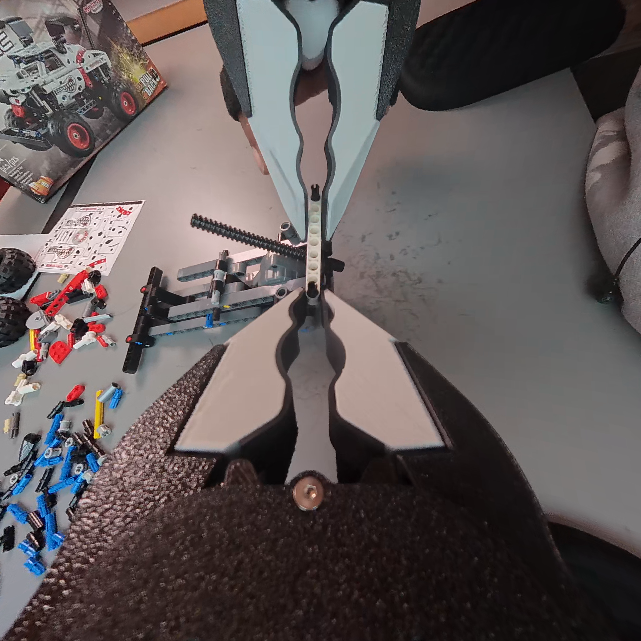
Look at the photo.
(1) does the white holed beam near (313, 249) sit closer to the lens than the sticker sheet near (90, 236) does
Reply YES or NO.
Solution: YES
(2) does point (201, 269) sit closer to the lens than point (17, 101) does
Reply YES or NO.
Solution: YES
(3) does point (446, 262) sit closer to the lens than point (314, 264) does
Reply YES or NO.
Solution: NO
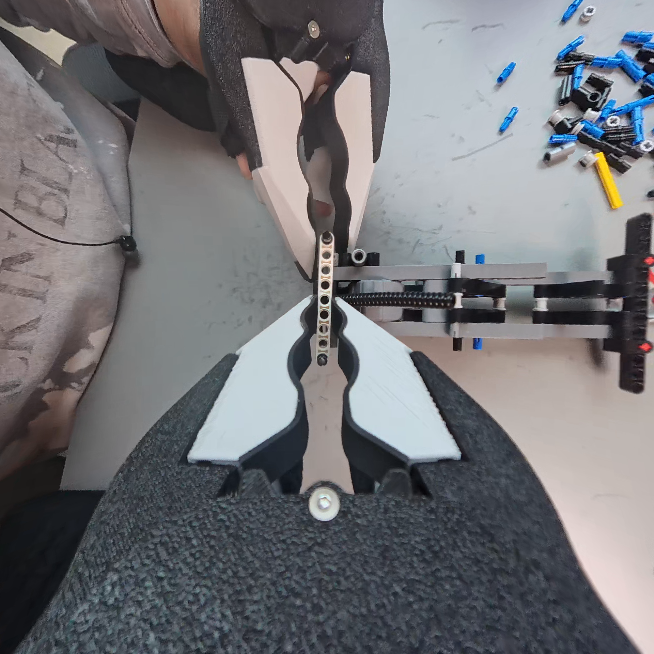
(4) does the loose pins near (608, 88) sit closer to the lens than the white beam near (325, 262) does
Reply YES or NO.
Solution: NO
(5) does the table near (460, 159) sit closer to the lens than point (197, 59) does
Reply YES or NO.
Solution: NO
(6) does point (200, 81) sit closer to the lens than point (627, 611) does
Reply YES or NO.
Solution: NO
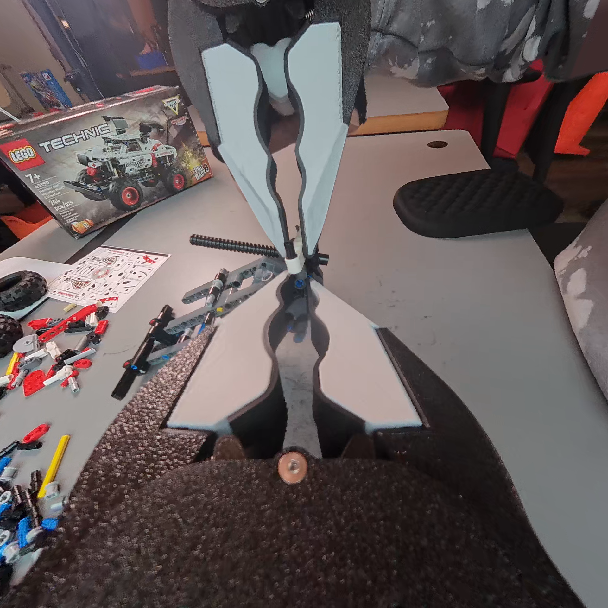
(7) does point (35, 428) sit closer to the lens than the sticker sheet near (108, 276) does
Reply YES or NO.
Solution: YES
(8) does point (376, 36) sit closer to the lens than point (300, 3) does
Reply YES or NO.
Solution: NO
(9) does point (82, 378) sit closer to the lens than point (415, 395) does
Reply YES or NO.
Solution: NO
